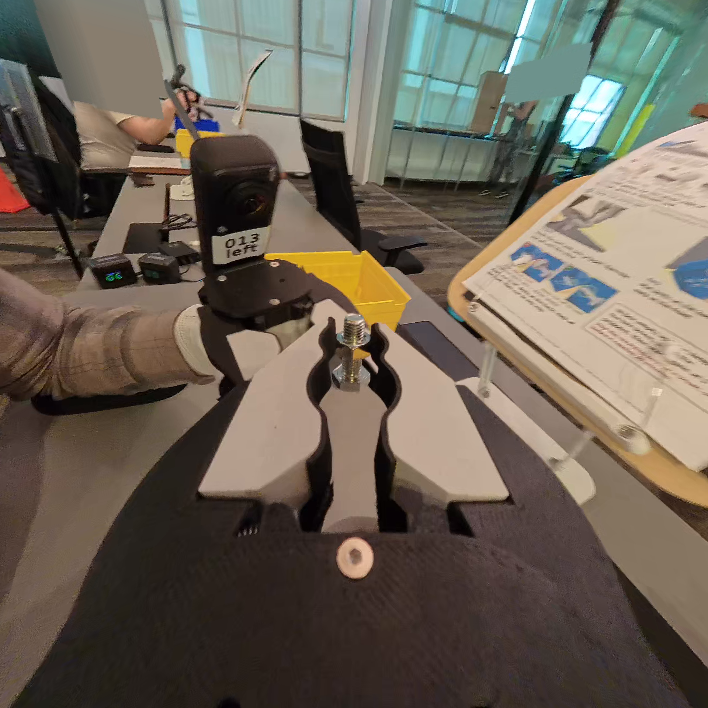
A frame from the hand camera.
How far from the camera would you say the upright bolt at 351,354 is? approximately 14.1 cm
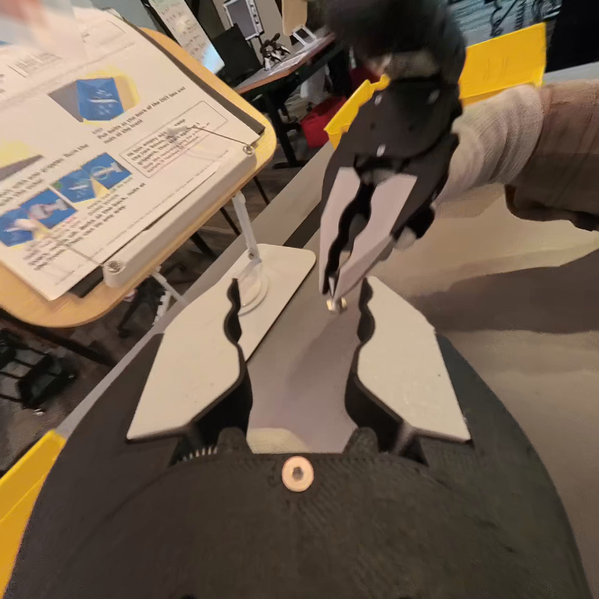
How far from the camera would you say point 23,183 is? approximately 23.4 cm
